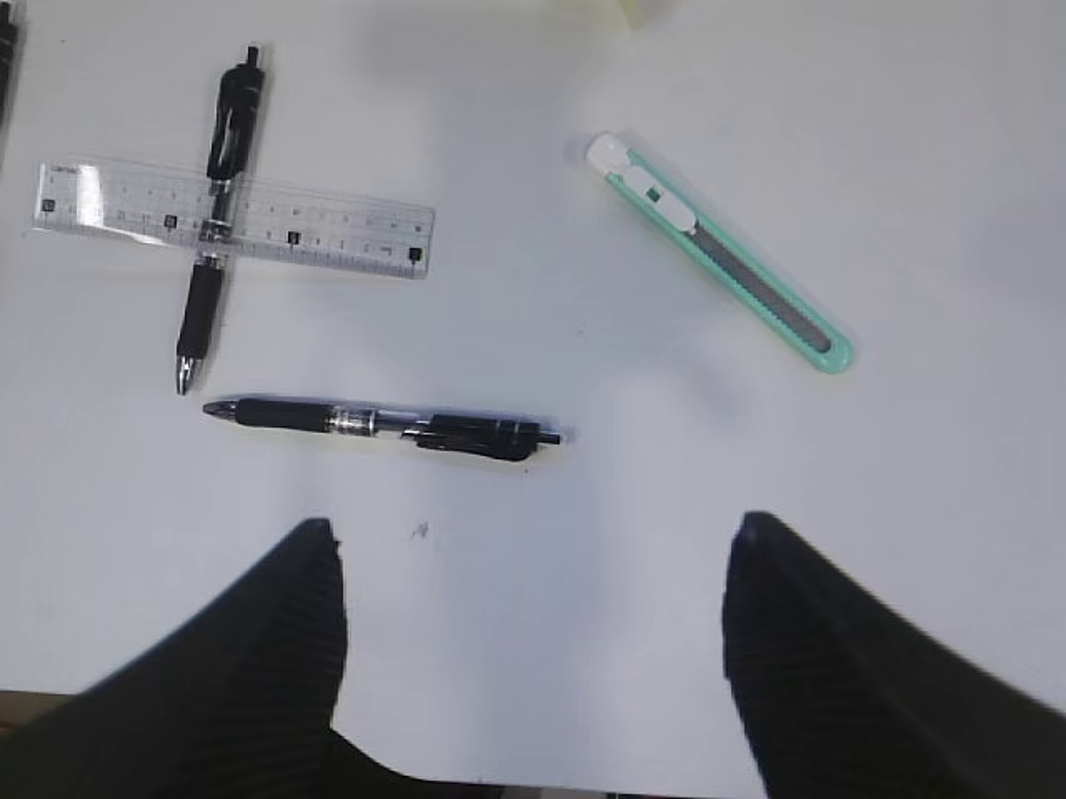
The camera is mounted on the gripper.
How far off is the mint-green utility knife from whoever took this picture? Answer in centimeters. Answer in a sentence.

From the viewpoint of this photo, the mint-green utility knife is 31.2 cm away.

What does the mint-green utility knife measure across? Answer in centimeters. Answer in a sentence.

The width of the mint-green utility knife is 1.6 cm.

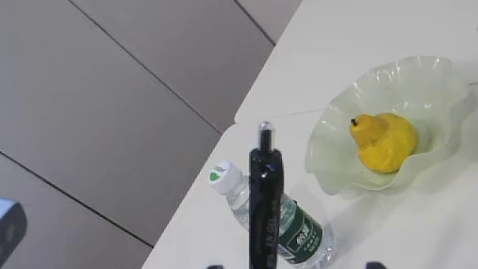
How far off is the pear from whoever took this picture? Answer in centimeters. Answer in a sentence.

From the viewpoint of this photo, the pear is 54.5 cm away.

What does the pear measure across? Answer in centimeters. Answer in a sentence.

The width of the pear is 7.2 cm.

